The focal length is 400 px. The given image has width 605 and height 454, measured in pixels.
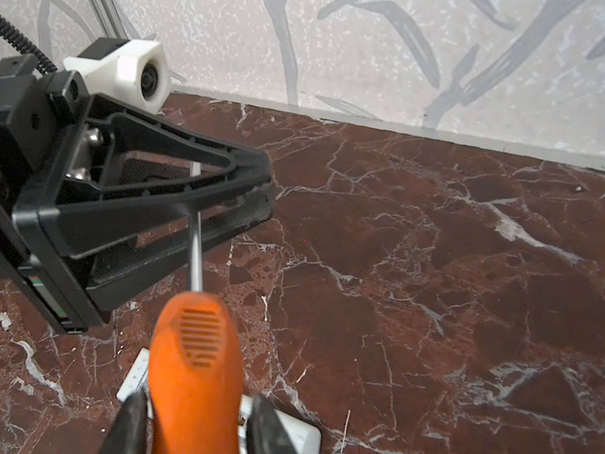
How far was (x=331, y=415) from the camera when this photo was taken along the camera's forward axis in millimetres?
364

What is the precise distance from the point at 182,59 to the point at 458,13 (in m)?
0.465

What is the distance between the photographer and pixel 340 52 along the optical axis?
1.869 ft

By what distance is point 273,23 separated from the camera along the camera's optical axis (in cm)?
58.1

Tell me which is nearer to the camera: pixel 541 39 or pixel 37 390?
pixel 37 390

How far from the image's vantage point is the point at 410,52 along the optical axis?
1.739 ft

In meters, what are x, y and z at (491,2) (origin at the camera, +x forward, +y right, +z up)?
(0.458, 0.185, 0.217)

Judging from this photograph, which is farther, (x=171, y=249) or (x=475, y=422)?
(x=475, y=422)

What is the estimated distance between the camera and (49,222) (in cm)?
11.3

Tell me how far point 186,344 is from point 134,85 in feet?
0.514

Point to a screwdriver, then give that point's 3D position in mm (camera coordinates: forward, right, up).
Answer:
(195, 366), at (81, -22, -26)

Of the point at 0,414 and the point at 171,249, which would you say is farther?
the point at 0,414

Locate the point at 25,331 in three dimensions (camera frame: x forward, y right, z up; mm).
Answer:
(437, -335, -123)

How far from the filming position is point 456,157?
0.525m

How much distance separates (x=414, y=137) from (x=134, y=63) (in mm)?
427

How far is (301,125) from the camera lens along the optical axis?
0.604 m

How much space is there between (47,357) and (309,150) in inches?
16.07

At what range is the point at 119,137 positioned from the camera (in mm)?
148
